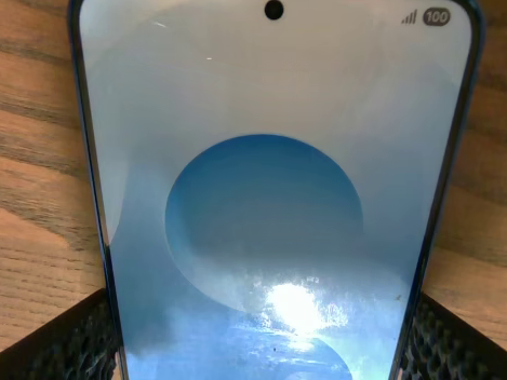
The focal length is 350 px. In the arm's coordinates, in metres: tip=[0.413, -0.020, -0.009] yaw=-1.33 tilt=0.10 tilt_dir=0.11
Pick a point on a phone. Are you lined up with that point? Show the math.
Phone: at (275, 99)
Going straight down, the gripper lands at: (260, 309)
Error right in the image: about 0.003 m
Error up in the image: about 0.057 m
Image right, in the arm's axes = (cos(yaw), sin(yaw)) = (cos(-1.33), sin(-1.33)) = (0.238, -0.971)
Image up, in the arm's axes = (-sin(yaw), cos(yaw)) = (0.971, 0.238)
Move = error right * image right + error up * image up = 0.003 * (0.238, -0.971) + 0.057 * (0.971, 0.238) = (0.056, 0.011) m
New position = tip + move = (0.413, -0.020) + (0.056, 0.011) = (0.469, -0.009) m
Length of the move = sqrt(0.056^2 + 0.011^2) = 0.057 m
Lined up (within 0.02 m)? 0.057 >= 0.02, so no
